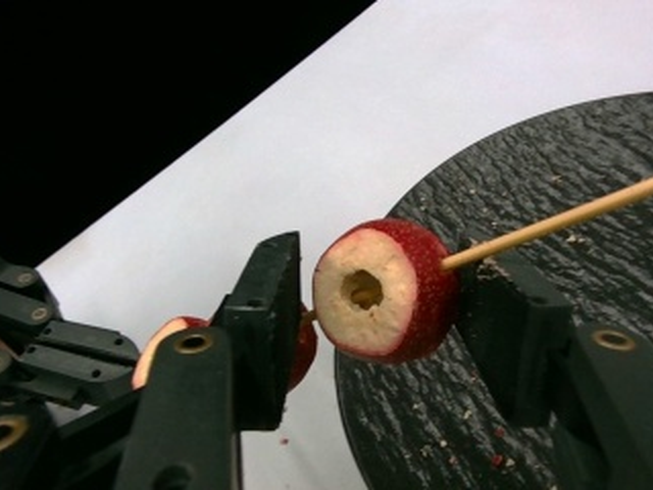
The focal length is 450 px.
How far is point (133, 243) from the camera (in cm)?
38.2
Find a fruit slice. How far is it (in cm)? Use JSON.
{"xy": [386, 290], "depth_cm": 8.9}
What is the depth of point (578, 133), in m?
0.202
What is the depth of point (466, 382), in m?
0.161
